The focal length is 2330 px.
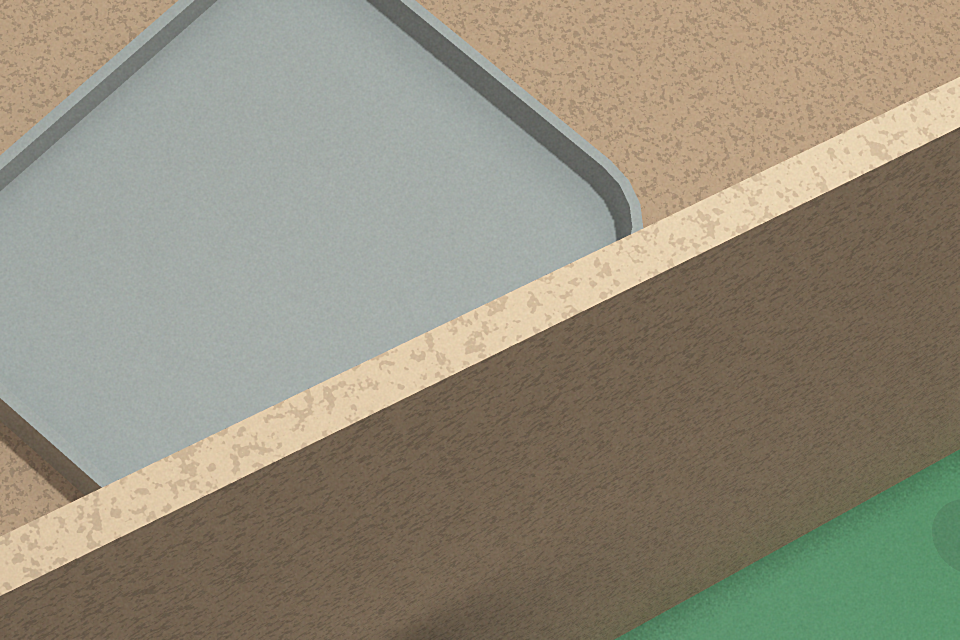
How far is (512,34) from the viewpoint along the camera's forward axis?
0.512 metres

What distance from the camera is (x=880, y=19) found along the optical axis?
53.0cm

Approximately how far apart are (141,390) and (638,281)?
0.758 feet

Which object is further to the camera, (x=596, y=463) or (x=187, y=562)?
(x=596, y=463)

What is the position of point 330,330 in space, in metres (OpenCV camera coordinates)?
(-0.030, 0.002, 0.472)

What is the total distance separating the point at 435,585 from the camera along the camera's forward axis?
32.3 centimetres

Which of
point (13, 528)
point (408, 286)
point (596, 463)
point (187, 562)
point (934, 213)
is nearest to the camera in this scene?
point (187, 562)

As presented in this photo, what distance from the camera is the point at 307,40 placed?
1.636 feet

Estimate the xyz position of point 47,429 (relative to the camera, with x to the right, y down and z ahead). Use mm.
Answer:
(-82, 21, 443)

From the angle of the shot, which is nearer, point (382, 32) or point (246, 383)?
point (246, 383)

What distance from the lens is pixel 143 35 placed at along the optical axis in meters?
0.482

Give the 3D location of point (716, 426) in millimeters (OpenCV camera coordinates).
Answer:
(34, 15, 332)

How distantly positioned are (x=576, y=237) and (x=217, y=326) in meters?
0.079

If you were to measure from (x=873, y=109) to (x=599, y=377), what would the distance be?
266 mm

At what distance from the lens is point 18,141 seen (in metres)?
0.467

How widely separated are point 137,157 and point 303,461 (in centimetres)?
25.6

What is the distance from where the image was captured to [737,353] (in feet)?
0.979

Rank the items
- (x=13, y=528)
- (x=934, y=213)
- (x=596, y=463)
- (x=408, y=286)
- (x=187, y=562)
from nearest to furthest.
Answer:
1. (x=187, y=562)
2. (x=934, y=213)
3. (x=596, y=463)
4. (x=13, y=528)
5. (x=408, y=286)

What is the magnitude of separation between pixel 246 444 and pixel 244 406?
0.766 feet

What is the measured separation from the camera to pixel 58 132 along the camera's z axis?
0.476 meters

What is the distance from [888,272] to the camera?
1.000 ft

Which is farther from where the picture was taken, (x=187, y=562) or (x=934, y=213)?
(x=934, y=213)

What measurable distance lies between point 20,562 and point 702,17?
1.077 ft
